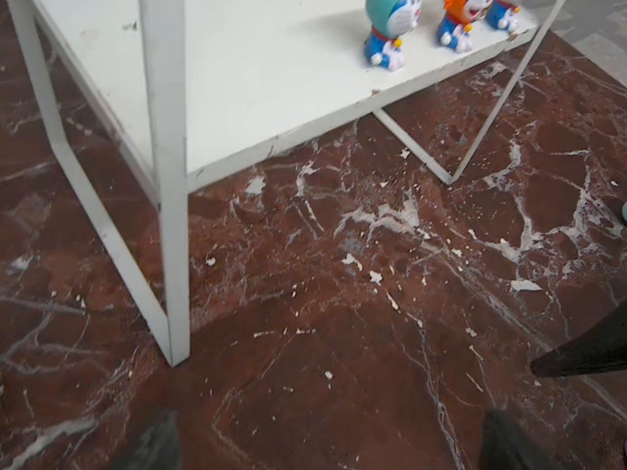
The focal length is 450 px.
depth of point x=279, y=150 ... 20.1 cm.
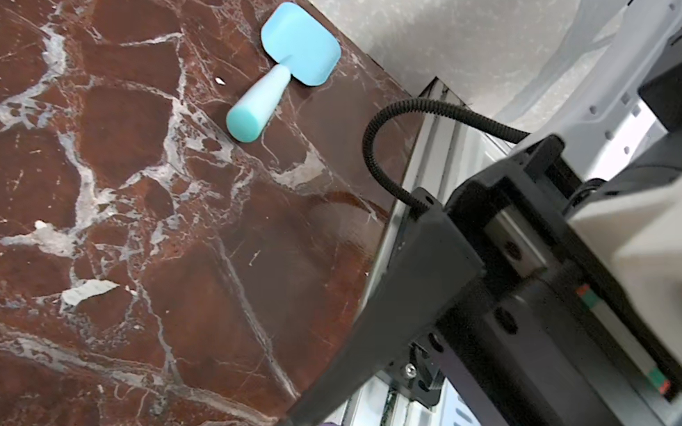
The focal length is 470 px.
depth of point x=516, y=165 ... 13.0 cm.
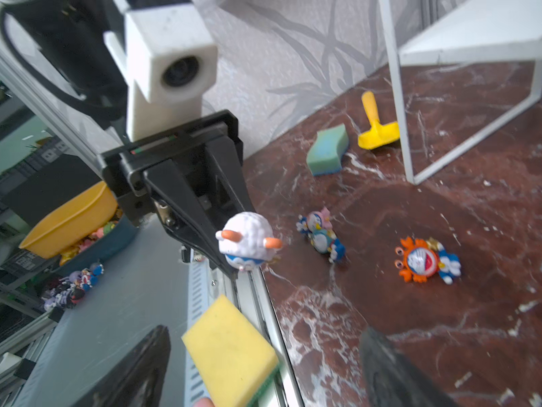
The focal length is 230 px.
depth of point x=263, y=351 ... 23.5 cm.
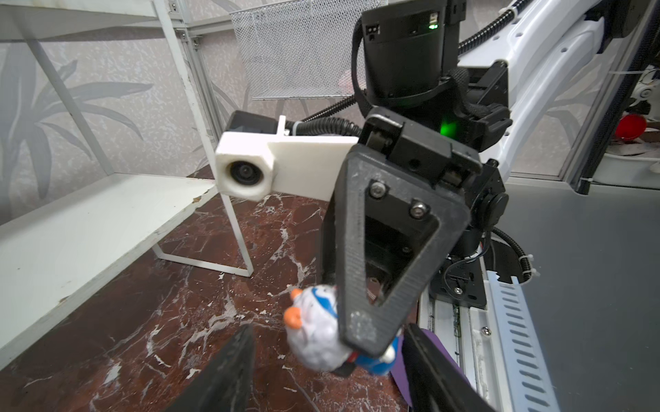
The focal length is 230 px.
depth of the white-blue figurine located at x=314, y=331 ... 8.2 cm.
